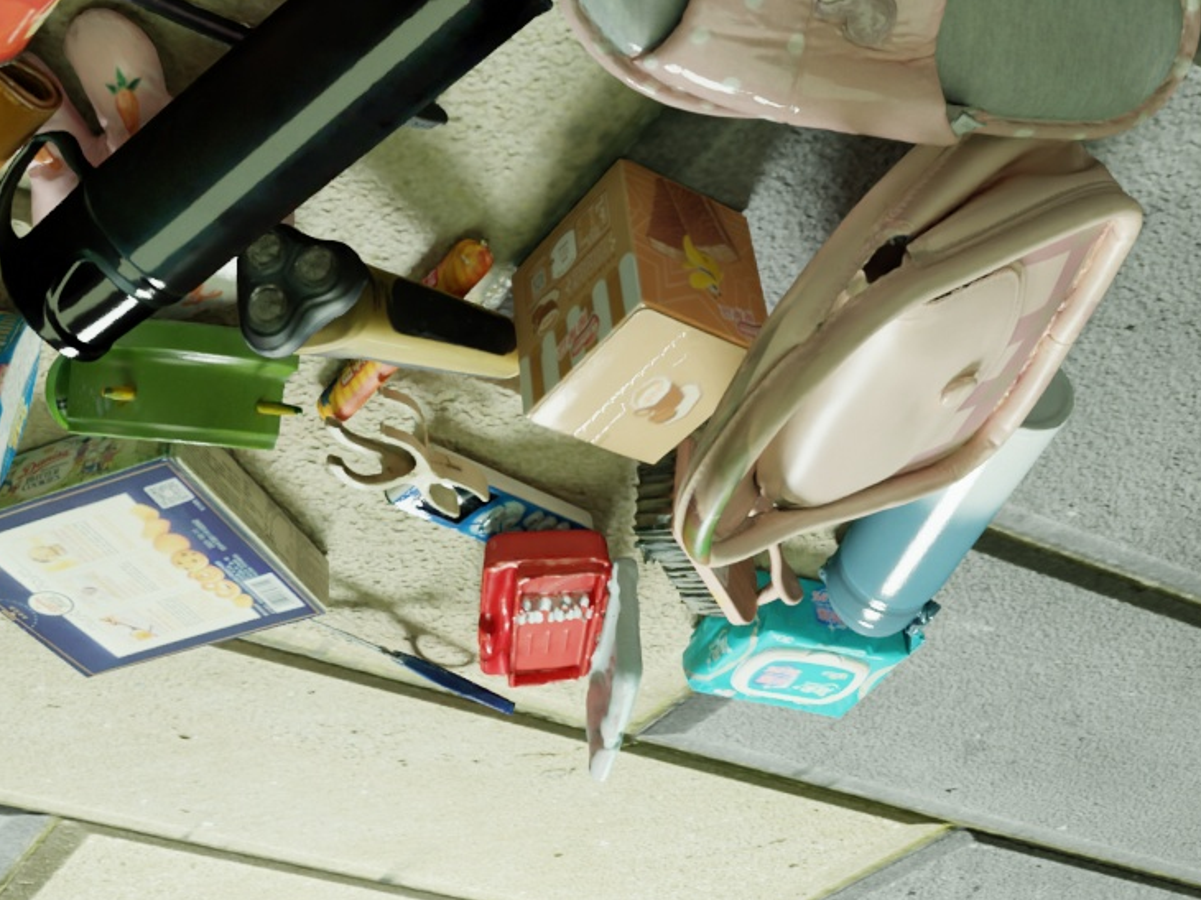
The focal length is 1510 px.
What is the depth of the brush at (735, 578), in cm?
88.5
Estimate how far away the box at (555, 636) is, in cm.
92.4
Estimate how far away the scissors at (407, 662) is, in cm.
99.9
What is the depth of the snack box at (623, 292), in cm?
71.1
